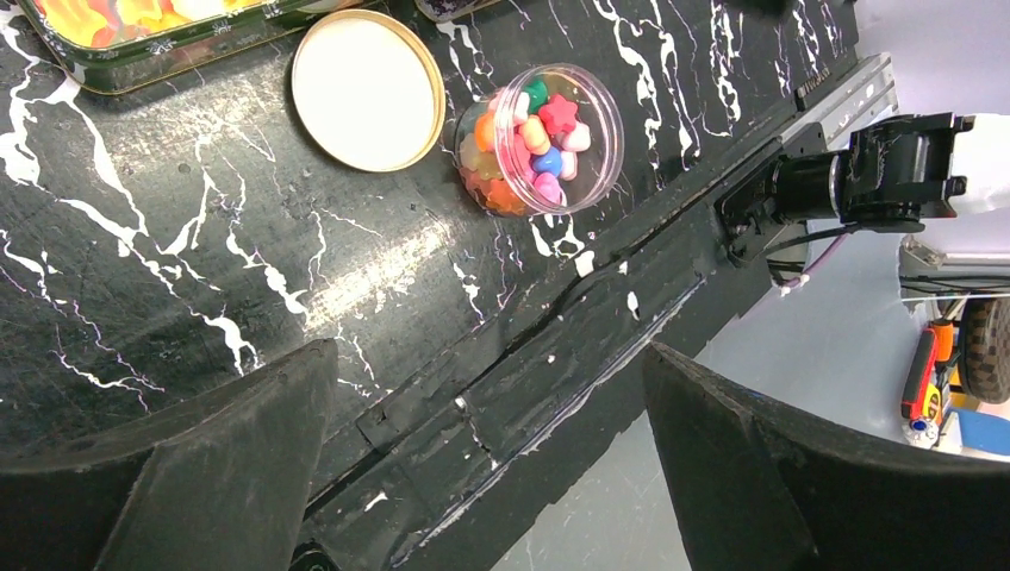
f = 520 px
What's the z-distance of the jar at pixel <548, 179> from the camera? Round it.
about 31 centimetres
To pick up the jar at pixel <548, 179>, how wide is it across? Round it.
about 10 centimetres
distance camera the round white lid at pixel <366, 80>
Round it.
about 28 centimetres
